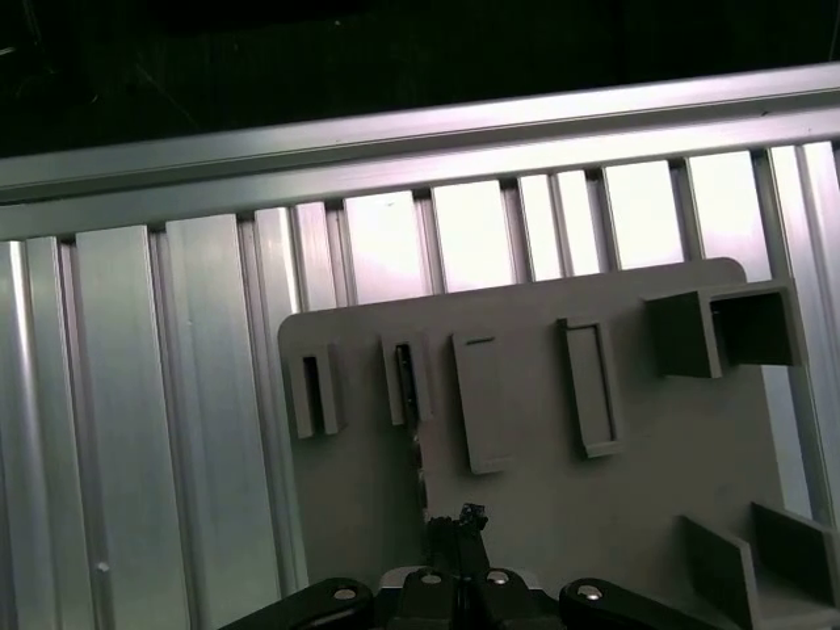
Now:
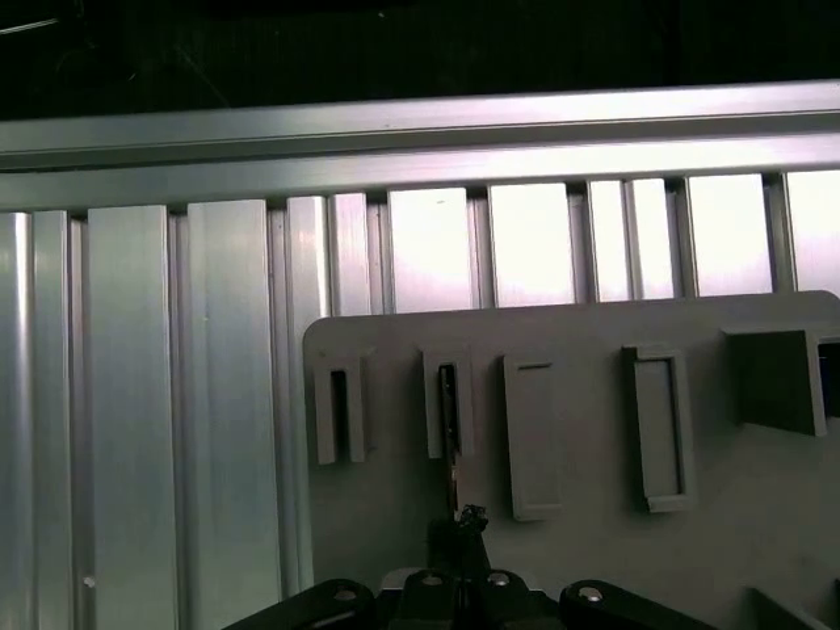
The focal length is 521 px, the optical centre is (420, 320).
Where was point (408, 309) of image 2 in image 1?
[369, 300]
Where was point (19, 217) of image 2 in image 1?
[13, 245]
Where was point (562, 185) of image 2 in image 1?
[495, 182]
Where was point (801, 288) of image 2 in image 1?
[708, 256]
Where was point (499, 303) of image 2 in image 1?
[448, 289]
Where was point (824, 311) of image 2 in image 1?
[726, 275]
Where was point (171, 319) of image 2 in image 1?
[158, 326]
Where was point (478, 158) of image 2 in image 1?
[421, 163]
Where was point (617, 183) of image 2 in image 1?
[544, 176]
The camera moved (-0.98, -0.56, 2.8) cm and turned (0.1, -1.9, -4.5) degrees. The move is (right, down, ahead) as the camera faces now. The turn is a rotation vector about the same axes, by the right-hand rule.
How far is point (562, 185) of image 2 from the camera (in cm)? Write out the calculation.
Match in image 1: (495, 182)
Lens distortion: small
With the camera's turn undone = (495, 182) rotated by (-0.1, 1.9, 4.5) degrees = (523, 189)
Shift in x = 523 − 562 = -39 px
Pixels from centre = 523 − 420 = 103 px
Depth = (focal length × move right − pixels from centre × move ahead) ÷ shift = (521 × (-0.98) − 103 × 2.8) ÷ (-39) = (-510.58 − 288.4) ÷ (-39) = -798.98 ÷ (-39) = 20.5 cm
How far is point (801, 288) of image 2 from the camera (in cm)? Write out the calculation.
Match in image 1: (708, 256)
Lens distortion: small
With the camera's turn undone = (708, 256) rotated by (-0.1, 1.9, 4.5) degrees = (735, 280)
Shift in x = 735 − 801 = -66 px
Pixels from centre = 735 − 420 = 315 px
Depth = (focal length × move right − pixels from centre × move ahead) ÷ shift = (521 × (-0.98) − 315 × 2.8) ÷ (-66) = (-510.58 − 882) ÷ (-66) = -1392.58 ÷ (-66) = 21.1 cm
